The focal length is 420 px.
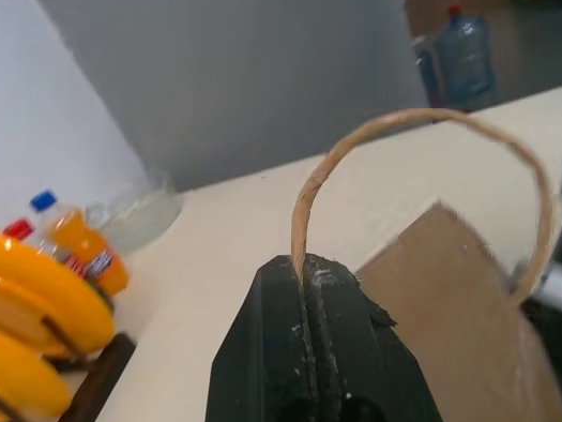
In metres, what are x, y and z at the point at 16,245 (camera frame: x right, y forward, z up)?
(-0.217, 0.334, -0.028)

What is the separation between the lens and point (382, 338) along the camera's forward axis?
67 millimetres

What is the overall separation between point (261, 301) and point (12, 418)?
372mm

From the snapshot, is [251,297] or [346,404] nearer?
[346,404]

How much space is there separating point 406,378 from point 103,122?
85.5cm

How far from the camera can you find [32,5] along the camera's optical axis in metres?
0.723

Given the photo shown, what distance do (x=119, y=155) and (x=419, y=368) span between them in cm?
84.9

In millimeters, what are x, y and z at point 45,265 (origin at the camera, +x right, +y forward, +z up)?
(-197, 342, -45)

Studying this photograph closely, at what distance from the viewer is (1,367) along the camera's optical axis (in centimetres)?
30.0

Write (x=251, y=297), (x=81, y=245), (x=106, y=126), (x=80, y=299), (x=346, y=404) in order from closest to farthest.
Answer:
(x=346, y=404) < (x=251, y=297) < (x=80, y=299) < (x=81, y=245) < (x=106, y=126)

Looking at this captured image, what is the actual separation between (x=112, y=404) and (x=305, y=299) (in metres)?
0.368

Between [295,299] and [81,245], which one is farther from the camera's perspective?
[81,245]

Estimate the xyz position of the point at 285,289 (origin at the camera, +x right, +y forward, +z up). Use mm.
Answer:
(1, 77, -15)

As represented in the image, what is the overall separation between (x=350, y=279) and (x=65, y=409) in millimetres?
378

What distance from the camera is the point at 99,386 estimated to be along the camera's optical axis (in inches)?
14.59

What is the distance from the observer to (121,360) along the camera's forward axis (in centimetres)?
40.1

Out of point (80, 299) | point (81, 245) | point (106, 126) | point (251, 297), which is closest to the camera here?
point (251, 297)

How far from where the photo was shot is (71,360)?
0.438 m

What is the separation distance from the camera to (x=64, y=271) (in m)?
0.350

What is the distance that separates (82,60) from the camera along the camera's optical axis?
77.9 centimetres

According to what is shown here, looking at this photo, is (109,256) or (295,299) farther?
(109,256)

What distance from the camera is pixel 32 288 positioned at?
348 millimetres
